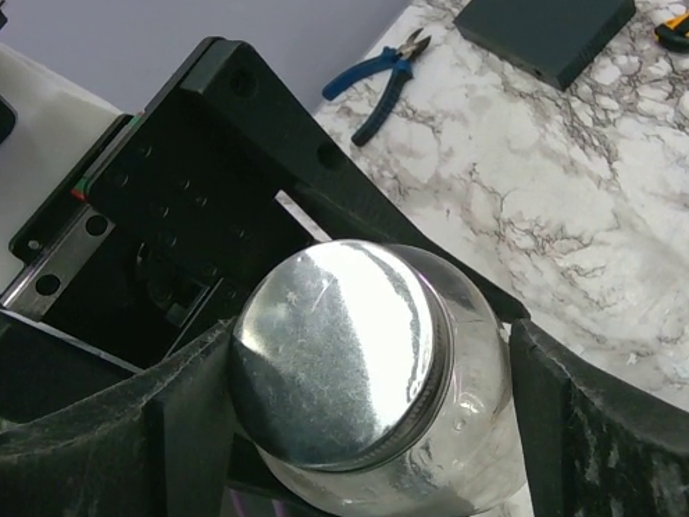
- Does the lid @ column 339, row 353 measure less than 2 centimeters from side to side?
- no
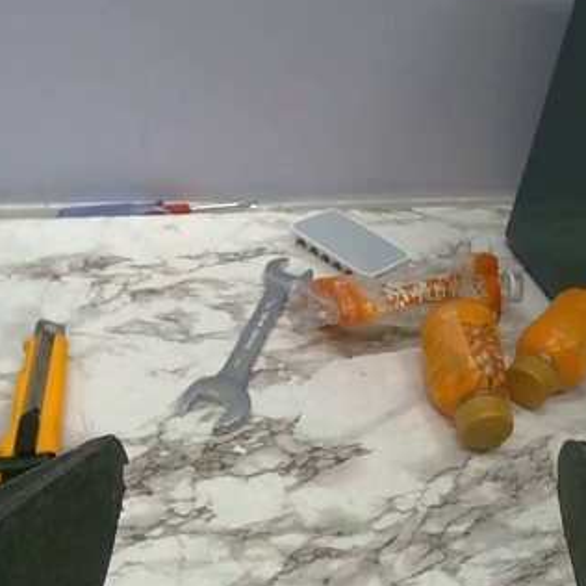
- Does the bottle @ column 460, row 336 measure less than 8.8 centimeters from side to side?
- yes
